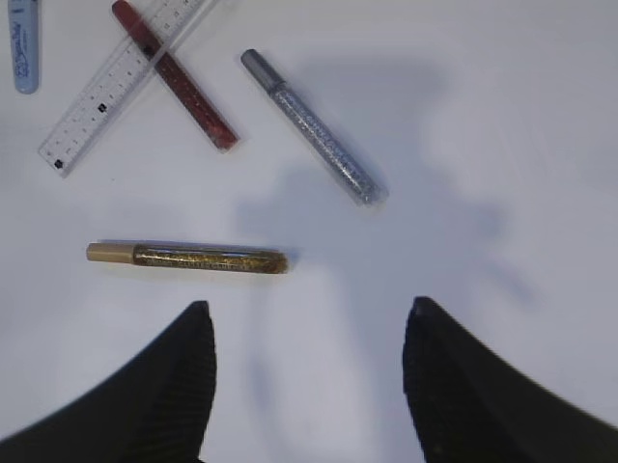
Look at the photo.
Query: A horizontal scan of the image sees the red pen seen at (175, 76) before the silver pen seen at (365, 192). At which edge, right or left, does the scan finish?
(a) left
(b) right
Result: (b) right
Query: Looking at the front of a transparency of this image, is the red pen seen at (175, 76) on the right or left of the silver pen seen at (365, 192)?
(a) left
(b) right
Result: (a) left
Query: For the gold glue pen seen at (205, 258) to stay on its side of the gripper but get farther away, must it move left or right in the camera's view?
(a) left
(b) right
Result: (a) left
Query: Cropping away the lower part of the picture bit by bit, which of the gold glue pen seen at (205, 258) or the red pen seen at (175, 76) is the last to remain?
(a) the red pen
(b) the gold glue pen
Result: (a) the red pen
